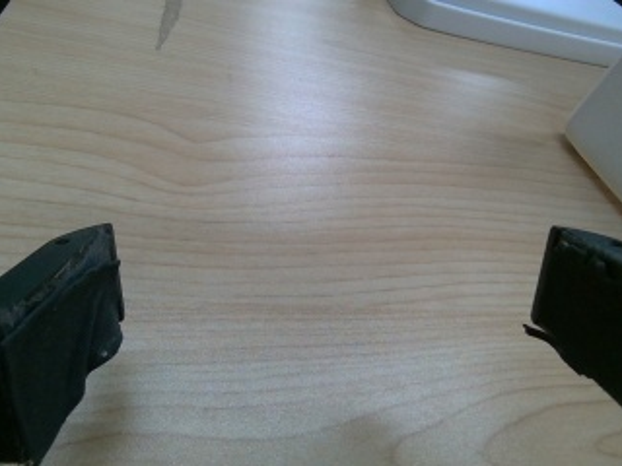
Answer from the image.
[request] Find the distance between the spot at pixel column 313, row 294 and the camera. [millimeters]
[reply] approx. 133 mm
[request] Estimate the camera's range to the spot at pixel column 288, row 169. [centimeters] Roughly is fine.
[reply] approx. 17 cm
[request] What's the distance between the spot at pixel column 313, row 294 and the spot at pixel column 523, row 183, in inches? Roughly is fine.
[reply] approx. 5 in
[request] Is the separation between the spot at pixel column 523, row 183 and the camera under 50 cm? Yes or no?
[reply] yes
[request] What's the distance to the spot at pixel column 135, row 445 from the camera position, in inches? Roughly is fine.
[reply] approx. 4 in
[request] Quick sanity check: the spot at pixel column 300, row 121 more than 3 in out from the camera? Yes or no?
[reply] yes
